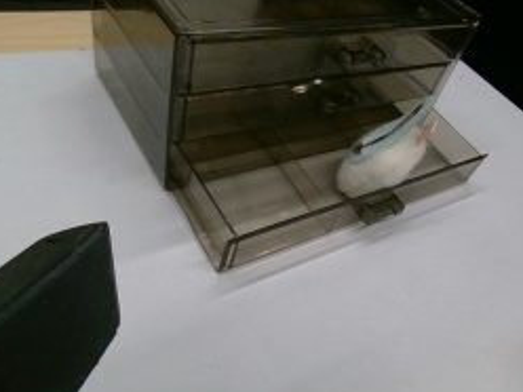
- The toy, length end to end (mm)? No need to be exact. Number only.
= 74
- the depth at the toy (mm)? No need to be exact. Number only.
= 287
